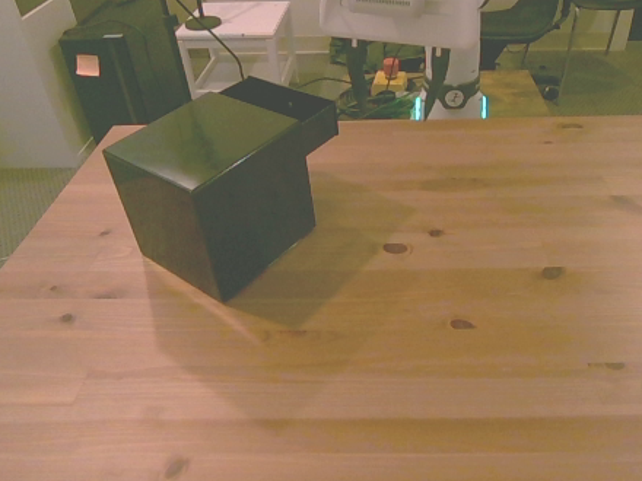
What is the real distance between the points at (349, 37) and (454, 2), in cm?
13.9
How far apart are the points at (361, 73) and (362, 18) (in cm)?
7.2
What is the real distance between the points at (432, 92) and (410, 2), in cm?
11.3
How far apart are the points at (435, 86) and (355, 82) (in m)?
0.106
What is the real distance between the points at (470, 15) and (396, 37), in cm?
9.3
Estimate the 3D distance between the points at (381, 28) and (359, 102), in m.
0.105
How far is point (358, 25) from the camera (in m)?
0.700
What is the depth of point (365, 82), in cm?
74.4
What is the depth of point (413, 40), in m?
0.684
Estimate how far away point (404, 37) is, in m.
0.686
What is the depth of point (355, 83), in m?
0.740
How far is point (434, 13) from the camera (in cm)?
66.6
